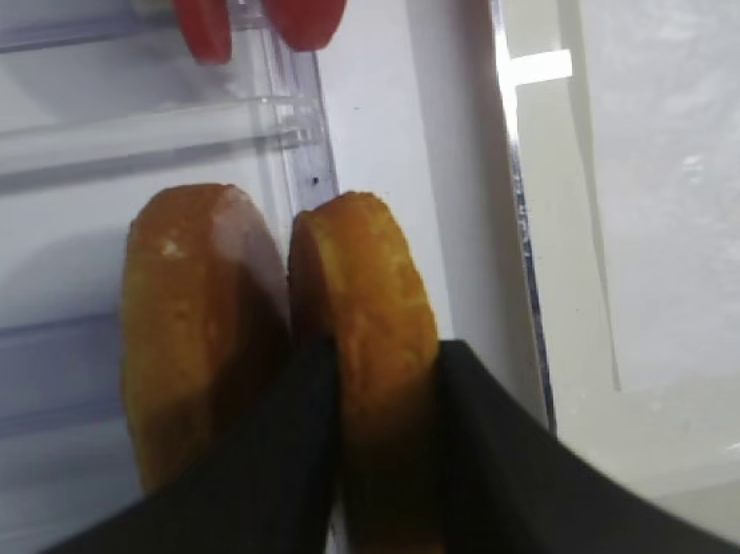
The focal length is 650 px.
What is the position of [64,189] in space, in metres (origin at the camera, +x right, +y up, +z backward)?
(-0.098, 0.028, -0.211)

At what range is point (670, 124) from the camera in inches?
8.65

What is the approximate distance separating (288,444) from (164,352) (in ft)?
0.124

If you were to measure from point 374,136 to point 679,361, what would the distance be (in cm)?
13.3

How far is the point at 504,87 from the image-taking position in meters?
0.214

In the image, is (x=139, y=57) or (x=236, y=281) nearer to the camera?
(x=236, y=281)

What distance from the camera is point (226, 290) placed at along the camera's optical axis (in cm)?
12.2

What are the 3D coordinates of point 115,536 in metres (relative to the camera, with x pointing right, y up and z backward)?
(-0.023, -0.024, -0.062)

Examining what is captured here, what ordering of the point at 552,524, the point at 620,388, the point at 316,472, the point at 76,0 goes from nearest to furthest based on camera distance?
the point at 552,524, the point at 316,472, the point at 76,0, the point at 620,388

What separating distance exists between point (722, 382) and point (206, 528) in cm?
22.0

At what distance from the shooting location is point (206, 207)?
0.417 feet

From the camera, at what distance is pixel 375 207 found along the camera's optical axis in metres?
0.122

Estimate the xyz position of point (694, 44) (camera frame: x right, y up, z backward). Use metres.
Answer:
(0.110, 0.079, -0.217)

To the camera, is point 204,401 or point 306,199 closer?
point 204,401

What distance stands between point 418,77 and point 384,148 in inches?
1.03

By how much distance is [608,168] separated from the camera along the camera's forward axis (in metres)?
0.220

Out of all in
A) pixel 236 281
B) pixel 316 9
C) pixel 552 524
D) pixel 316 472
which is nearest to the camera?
pixel 552 524

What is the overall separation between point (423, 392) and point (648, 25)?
17.3 cm

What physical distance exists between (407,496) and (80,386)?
0.150 m

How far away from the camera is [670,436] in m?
0.234

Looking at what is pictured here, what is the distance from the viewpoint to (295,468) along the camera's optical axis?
78mm

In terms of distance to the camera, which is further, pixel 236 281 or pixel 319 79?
pixel 319 79

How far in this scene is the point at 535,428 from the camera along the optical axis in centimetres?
8.7
